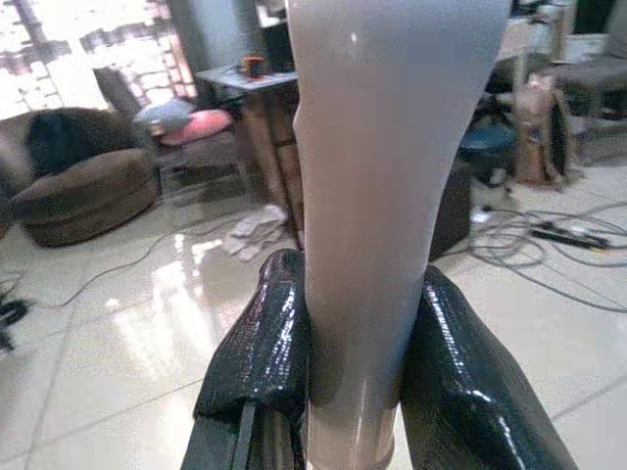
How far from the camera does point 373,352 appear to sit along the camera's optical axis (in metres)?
0.070

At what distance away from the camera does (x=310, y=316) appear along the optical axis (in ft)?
0.225

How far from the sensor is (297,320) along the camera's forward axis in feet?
0.212

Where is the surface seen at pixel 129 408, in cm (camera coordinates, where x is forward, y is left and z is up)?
(102.6, 48.9, -44.6)

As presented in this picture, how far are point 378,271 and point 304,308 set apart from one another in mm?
15

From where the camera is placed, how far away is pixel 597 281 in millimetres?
1103

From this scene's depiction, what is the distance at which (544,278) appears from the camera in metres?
1.150

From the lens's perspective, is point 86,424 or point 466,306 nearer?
point 466,306

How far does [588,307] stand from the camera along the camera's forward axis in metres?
1.034

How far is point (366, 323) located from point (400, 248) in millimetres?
15

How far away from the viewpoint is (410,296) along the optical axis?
6.7 cm

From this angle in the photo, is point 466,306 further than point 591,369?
No

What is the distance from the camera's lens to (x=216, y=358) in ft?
0.226

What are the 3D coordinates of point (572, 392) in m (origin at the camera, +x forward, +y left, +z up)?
(0.871, -0.551, -0.340)

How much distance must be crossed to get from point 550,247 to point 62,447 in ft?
4.799

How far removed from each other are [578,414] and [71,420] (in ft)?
3.939

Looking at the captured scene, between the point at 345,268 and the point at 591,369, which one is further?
the point at 591,369

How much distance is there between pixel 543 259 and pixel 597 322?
0.263 metres

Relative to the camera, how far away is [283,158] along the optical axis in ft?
4.551

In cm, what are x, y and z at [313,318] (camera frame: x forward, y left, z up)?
(6.8, 0.1, -1.4)

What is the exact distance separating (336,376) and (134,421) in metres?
1.119
